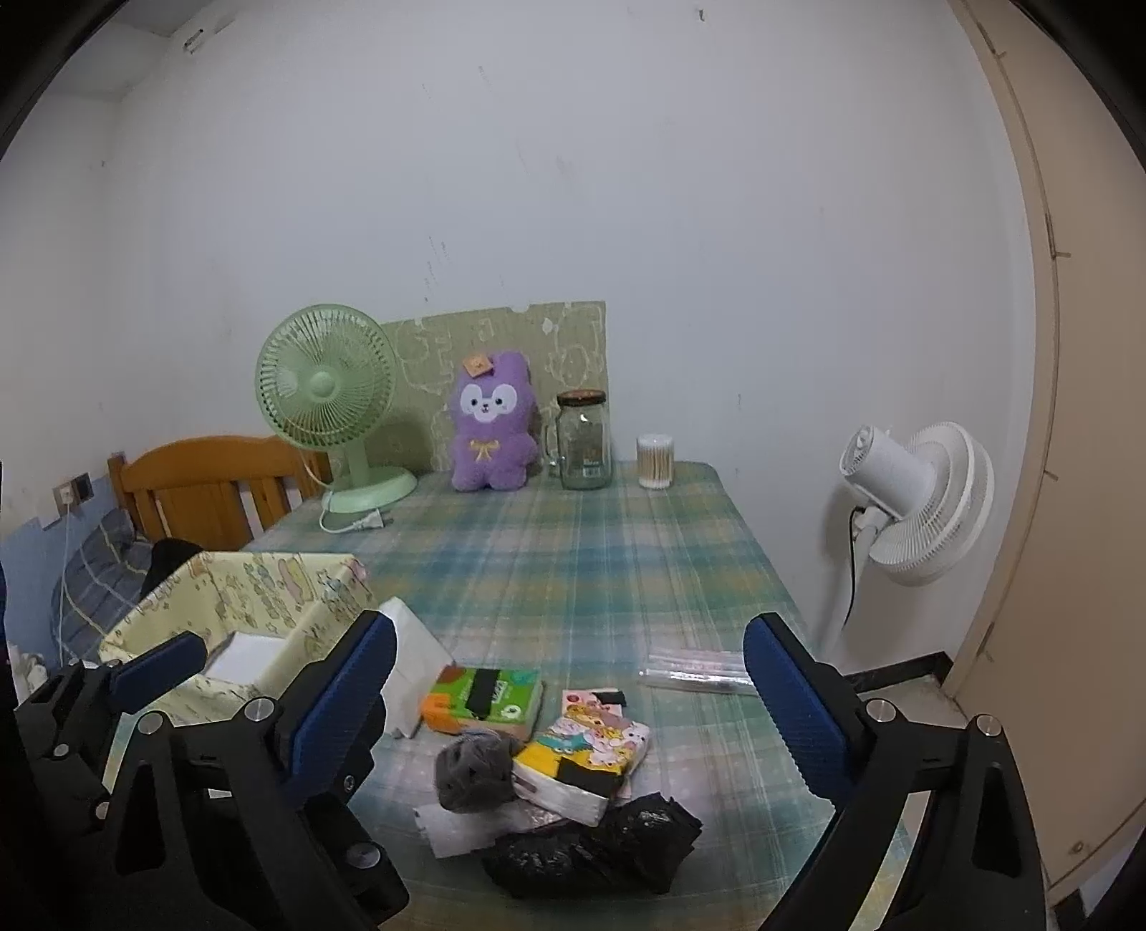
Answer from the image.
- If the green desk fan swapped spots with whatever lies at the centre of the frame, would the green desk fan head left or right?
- Right.
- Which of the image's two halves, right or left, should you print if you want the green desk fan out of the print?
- Right.
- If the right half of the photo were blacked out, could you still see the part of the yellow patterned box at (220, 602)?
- Yes.
